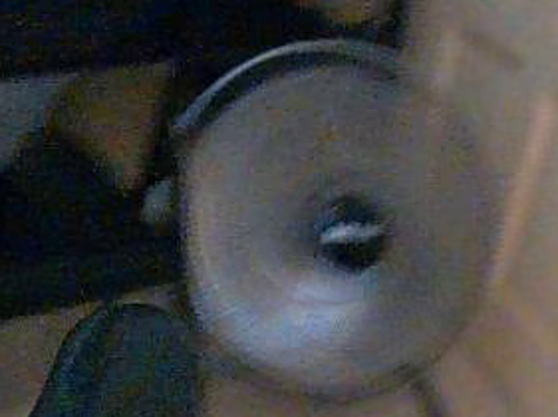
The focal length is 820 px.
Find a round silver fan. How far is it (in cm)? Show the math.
Position in the image: (340, 211)
Edge pixels: (324, 43), (355, 395)
Span in the image = sqrt((355 - 324)**2 + (395 - 43)**2) = 353 px
Physical span ~ 42.3 cm
Distance from the camera = focal length * physical span / span in the image = 820 * 42.3 / 353 = 98.3 cm
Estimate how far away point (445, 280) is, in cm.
104.6
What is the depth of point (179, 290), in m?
0.870
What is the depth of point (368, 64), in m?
0.965
